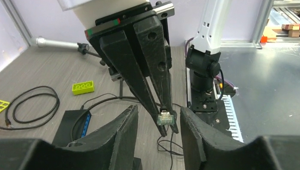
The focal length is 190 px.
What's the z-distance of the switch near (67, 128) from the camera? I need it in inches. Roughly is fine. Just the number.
19
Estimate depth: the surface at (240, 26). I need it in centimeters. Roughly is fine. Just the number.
74
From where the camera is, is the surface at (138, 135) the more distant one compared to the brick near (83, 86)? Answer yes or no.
no
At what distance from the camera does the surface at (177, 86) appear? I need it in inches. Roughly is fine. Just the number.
24
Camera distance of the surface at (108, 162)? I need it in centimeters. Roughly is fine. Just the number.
7
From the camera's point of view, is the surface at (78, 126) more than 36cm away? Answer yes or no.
yes
